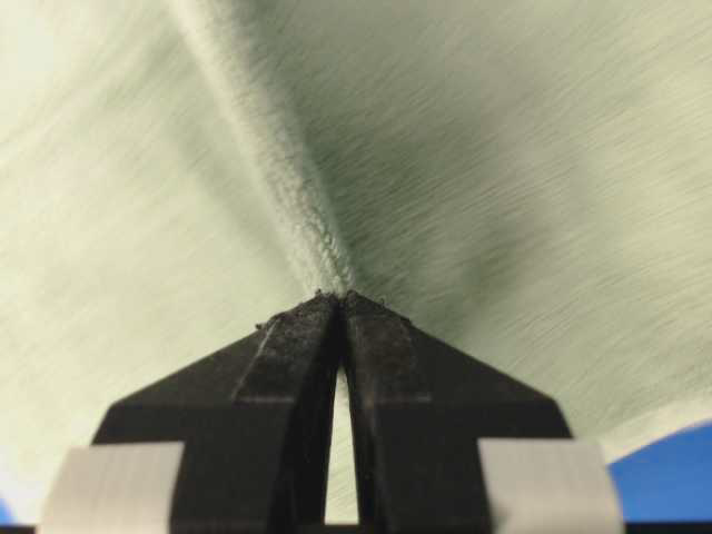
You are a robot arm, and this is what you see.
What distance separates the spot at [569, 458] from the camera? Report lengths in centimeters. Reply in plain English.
The spot at [569, 458] appears at a camera distance of 7.8 centimeters.
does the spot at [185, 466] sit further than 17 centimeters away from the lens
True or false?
false
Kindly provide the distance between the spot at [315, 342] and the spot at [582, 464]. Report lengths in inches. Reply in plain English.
Going straight from the spot at [315, 342] to the spot at [582, 464] covers 2.0 inches.
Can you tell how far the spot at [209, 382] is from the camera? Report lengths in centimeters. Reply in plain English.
The range from the camera to the spot at [209, 382] is 9.4 centimeters.
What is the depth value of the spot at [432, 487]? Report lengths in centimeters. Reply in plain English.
Looking through the camera, the spot at [432, 487] is about 7.6 centimeters away.
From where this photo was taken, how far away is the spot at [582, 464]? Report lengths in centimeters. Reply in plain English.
The spot at [582, 464] is at a depth of 7.7 centimeters.
